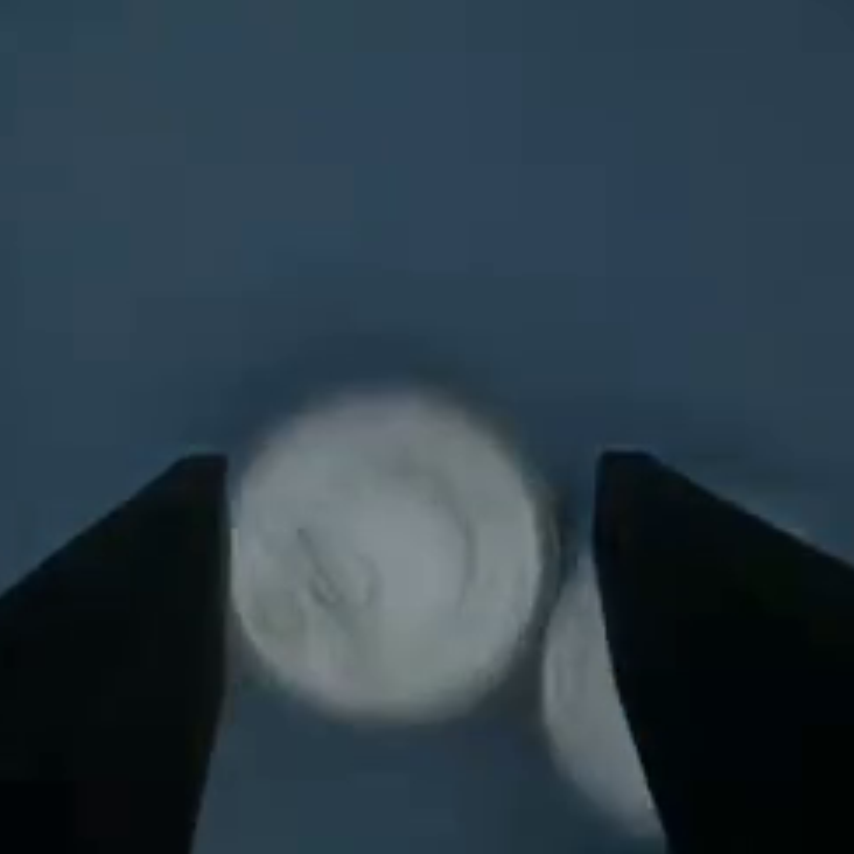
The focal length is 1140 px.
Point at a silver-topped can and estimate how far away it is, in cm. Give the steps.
Position in the image: (390, 547)
Edge pixels: (393, 386), (393, 722)
Size in pixels = 722 - 386 = 336 px
Real size ≈ 8.8 cm
Distance from the camera = focal length * real size / size in pixels = 1140 * 8.8 / 336 = 29.9 cm
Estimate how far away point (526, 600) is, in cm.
29.1
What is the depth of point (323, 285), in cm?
31.6
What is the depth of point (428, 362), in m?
0.318
